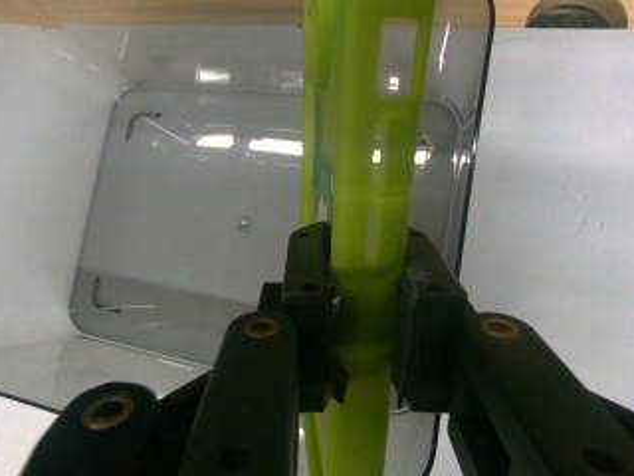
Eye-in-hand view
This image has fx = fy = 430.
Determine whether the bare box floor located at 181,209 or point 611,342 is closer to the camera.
Point 611,342
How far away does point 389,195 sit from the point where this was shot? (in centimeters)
About 8.0 centimeters
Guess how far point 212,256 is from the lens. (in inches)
About 9.9 inches
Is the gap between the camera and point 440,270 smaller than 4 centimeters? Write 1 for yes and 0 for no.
0
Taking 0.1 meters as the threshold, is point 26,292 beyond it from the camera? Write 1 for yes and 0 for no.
1
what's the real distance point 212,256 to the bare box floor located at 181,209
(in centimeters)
About 3.7 centimeters
